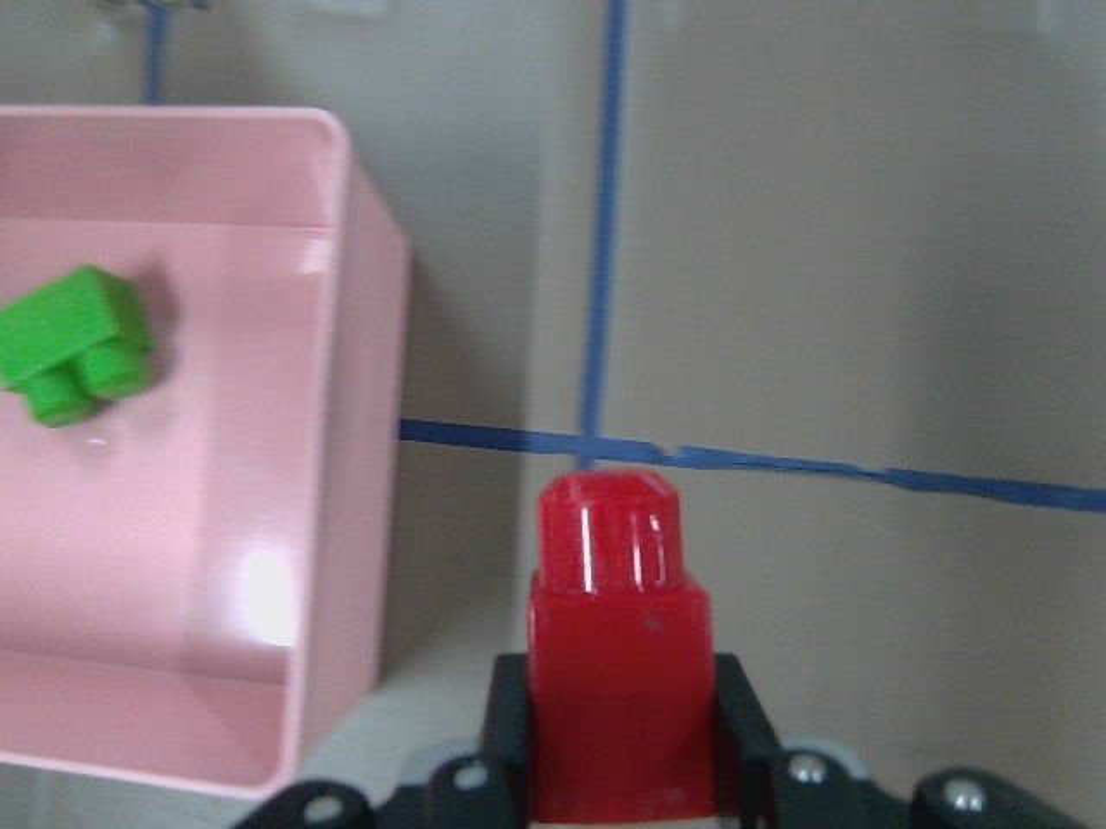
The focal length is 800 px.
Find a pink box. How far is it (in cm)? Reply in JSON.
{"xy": [194, 534], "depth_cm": 38.5}
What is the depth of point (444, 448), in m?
0.375
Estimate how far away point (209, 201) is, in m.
0.373
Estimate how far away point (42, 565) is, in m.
0.394
